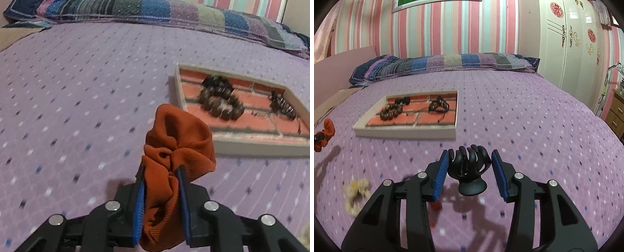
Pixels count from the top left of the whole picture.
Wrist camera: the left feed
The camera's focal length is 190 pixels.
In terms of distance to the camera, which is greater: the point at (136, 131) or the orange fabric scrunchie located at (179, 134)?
the point at (136, 131)

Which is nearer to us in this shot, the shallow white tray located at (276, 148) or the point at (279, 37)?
the shallow white tray located at (276, 148)

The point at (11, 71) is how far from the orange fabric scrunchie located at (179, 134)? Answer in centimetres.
about 52.0 cm

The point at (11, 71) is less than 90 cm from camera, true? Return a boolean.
true

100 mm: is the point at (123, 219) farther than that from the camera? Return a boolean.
false

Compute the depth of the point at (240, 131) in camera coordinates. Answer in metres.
about 0.302 m

